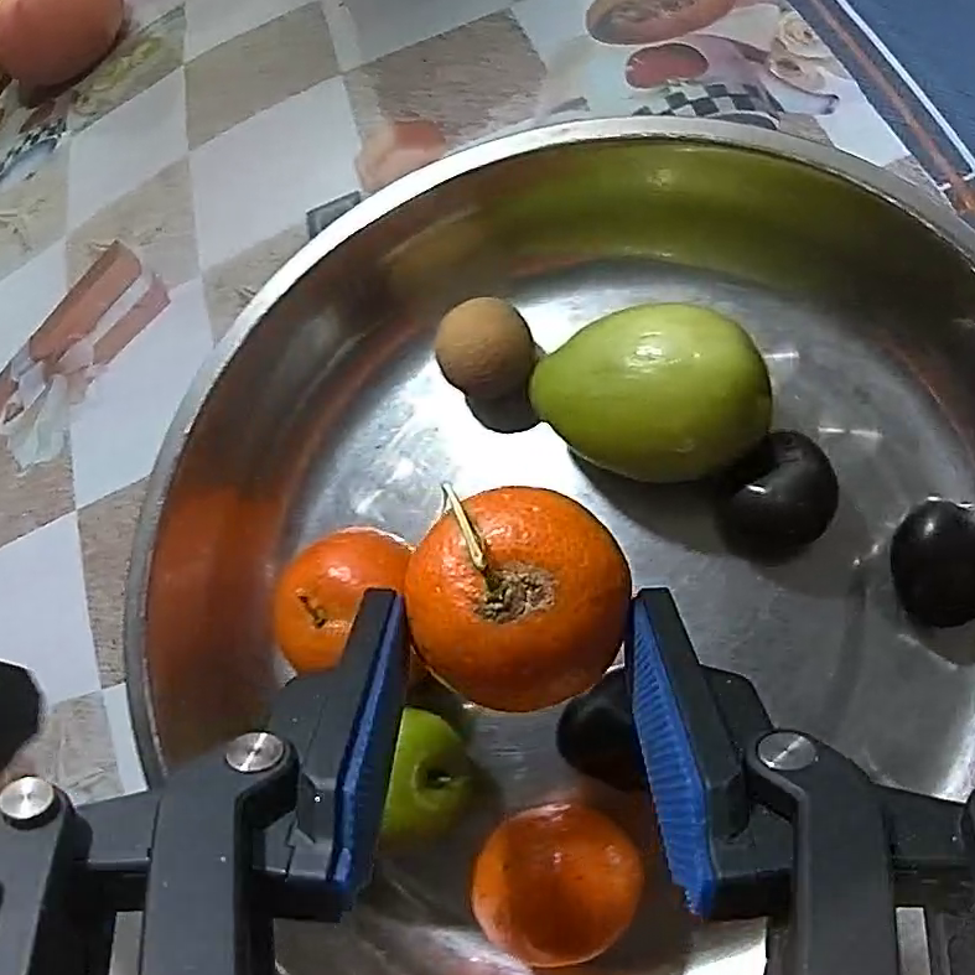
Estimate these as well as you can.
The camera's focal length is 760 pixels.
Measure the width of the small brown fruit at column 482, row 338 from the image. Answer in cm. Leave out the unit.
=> 2.4
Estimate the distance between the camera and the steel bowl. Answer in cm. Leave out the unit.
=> 16.8
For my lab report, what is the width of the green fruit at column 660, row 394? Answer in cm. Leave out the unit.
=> 4.5
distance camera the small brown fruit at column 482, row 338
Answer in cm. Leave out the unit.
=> 18.5
